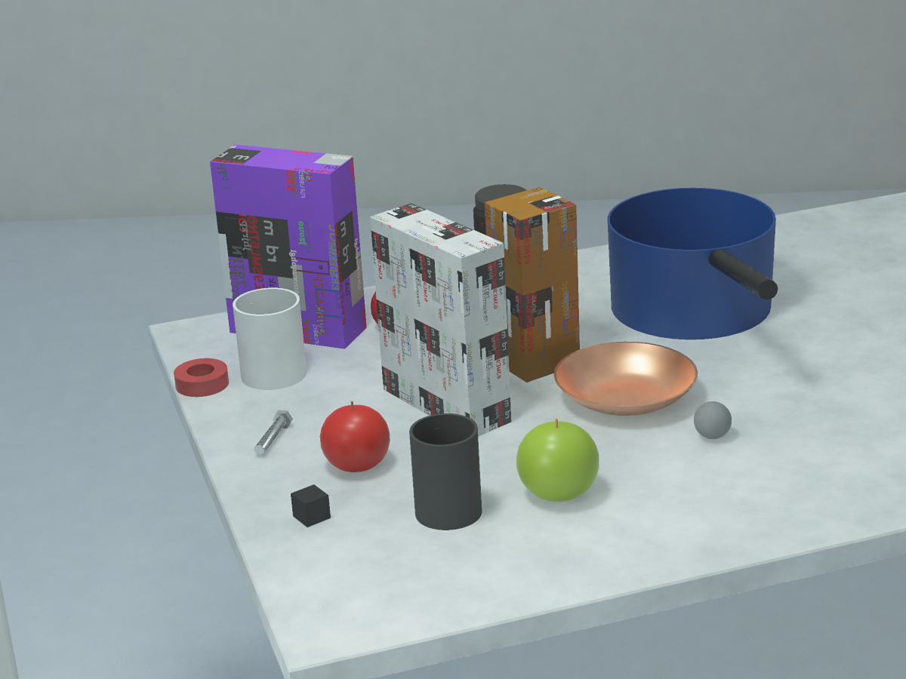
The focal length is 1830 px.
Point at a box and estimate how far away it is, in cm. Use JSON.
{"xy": [292, 235], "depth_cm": 213.1}
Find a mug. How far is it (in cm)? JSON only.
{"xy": [269, 338], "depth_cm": 205.7}
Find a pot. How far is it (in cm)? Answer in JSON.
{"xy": [691, 277], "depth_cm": 210.9}
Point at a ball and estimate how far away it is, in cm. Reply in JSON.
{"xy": [713, 420], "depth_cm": 190.5}
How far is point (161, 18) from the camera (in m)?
4.401
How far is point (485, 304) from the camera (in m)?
1.905
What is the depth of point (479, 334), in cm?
191.4
